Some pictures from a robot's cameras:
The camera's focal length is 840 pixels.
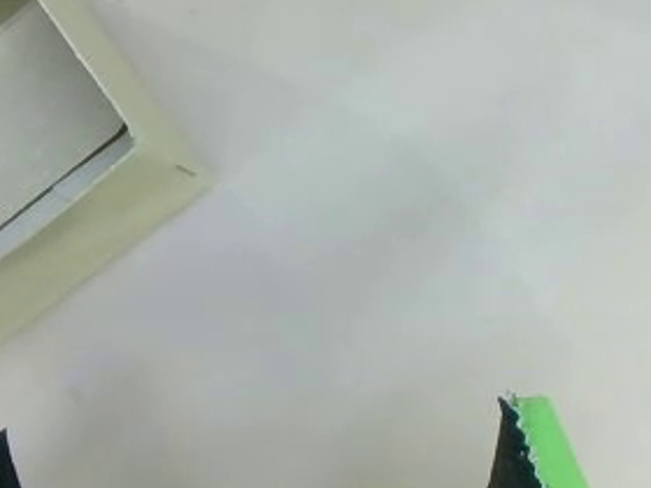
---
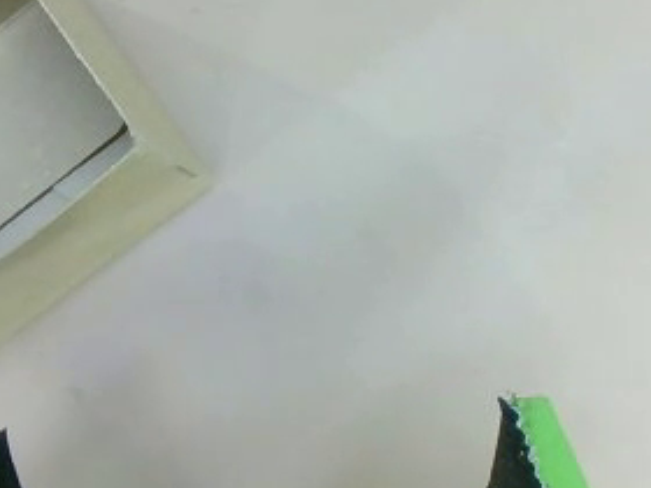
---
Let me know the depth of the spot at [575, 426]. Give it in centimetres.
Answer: about 23.6 centimeters
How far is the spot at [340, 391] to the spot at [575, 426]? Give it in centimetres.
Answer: about 7.0 centimeters
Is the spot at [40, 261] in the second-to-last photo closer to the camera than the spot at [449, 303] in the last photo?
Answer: yes
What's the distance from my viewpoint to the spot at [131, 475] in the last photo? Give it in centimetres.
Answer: about 23.9 centimeters
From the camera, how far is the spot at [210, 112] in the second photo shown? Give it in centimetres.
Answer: about 24.5 centimeters
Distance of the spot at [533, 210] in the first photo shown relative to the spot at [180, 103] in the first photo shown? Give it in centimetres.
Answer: about 10.9 centimeters
